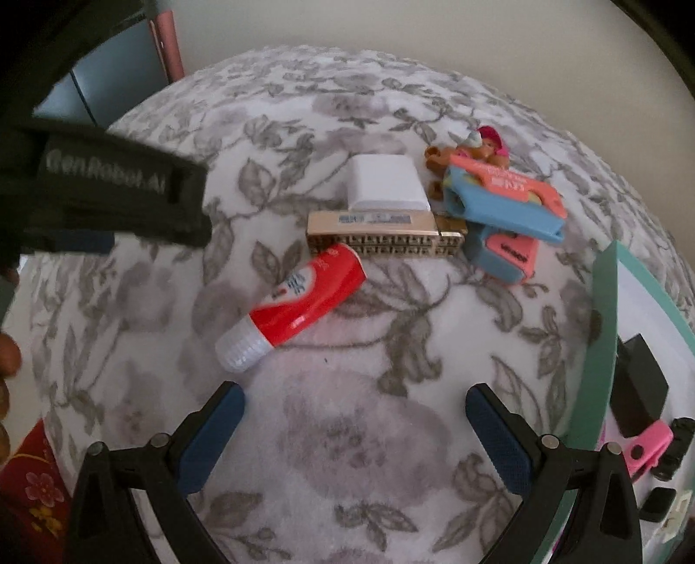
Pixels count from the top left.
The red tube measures 2.0 centimetres across.
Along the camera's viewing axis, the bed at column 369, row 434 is 10.3 centimetres out.
